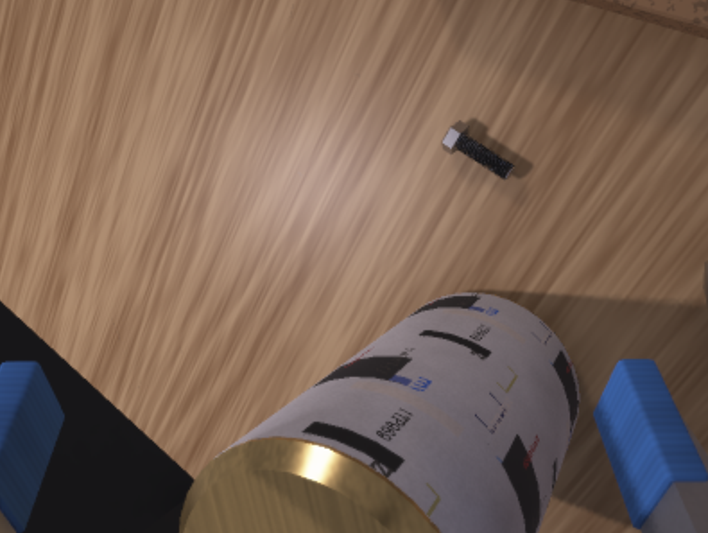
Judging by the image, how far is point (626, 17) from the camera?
0.183 meters

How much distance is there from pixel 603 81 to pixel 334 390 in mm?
123

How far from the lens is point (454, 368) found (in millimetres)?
154

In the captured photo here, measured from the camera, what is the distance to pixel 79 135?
0.287 m

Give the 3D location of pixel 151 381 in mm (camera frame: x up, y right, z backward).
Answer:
(-54, -95, -298)

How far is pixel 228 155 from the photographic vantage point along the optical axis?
25.3 centimetres

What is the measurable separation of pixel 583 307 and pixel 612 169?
44 millimetres

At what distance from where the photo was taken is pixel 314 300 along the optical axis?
249 millimetres

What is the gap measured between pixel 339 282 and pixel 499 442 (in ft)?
0.375

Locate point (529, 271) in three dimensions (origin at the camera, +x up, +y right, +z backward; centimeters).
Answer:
(-0.2, 5.7, -21.0)

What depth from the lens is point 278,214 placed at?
0.815ft

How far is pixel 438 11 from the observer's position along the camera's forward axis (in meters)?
0.206

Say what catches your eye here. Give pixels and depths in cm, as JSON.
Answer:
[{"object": "bolt", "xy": [475, 151], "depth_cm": 20.2}, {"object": "can", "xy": [393, 471], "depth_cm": 11.2}]

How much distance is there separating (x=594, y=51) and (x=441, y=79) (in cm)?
4.7

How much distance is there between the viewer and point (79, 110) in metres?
0.284
